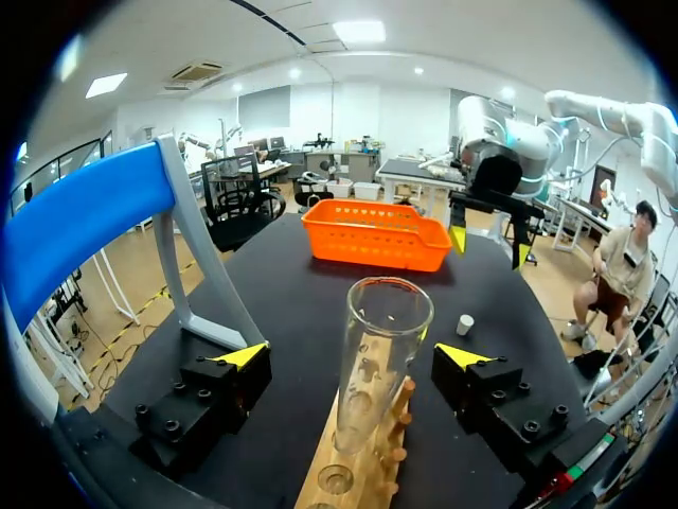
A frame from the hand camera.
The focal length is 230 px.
**What depth does the camera see the spot at (396,121) at? In feet, please. Tell me briefly.**
Close to 13.7 feet.

**The spot at (191,348) or the spot at (160,286), which one's closer? Tell me briefly.**
Looks like the spot at (191,348).

**Tell me the distance from the viewpoint to the spot at (440,404). In feet, please. Tell me briefly.**
Approximately 0.7 feet.

